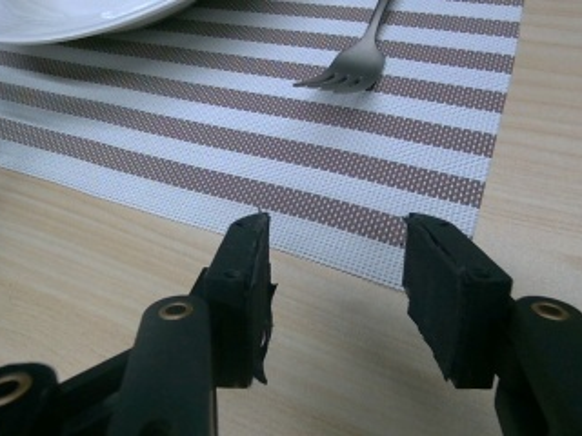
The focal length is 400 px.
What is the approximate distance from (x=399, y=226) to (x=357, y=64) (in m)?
0.083

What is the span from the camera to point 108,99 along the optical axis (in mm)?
203

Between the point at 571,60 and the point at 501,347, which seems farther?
the point at 571,60

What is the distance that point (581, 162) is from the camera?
138 millimetres

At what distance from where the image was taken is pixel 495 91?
159mm

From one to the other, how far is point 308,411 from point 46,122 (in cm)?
18.9

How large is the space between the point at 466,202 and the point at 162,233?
115 mm

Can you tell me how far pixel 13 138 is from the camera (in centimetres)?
20.2

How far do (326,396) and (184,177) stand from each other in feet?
0.339

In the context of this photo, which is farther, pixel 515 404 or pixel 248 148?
pixel 248 148

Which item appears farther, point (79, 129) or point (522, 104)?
point (79, 129)

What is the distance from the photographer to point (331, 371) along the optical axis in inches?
4.75

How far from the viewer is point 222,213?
156 millimetres

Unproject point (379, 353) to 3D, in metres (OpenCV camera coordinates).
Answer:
(0.027, 0.042, 0.120)

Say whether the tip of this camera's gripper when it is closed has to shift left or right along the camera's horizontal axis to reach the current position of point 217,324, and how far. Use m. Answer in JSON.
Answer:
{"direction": "left", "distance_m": 0.026}

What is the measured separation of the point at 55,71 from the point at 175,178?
11.9 centimetres

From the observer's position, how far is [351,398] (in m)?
0.116

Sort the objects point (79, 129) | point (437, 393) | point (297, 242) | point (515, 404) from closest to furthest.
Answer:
point (515, 404)
point (437, 393)
point (297, 242)
point (79, 129)

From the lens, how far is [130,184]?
0.566ft

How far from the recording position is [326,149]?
0.161 meters

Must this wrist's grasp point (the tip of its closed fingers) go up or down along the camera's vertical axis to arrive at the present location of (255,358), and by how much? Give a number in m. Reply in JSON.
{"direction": "down", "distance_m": 0.021}

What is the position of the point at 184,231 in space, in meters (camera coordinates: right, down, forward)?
(-0.041, 0.005, 0.155)

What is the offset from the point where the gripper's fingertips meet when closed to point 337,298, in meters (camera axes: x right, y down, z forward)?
(0.003, 0.020, 0.019)

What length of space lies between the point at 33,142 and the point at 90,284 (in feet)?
0.304

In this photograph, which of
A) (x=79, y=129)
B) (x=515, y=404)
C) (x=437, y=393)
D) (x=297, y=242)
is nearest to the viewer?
(x=515, y=404)

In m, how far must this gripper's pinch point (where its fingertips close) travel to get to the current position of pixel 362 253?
0.028

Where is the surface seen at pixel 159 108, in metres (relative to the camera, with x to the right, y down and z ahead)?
(-0.064, -0.053, 0.193)
